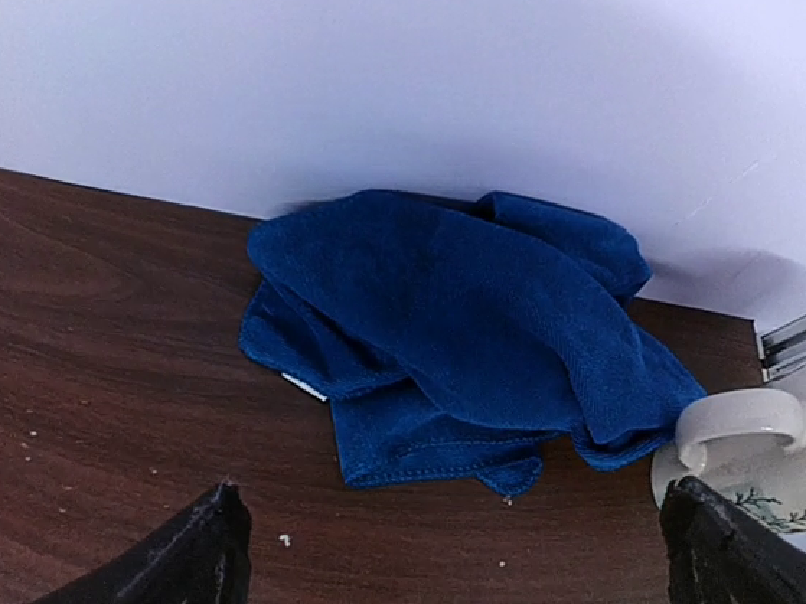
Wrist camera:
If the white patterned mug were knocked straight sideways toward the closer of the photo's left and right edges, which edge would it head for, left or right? right
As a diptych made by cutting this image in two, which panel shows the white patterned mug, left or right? right
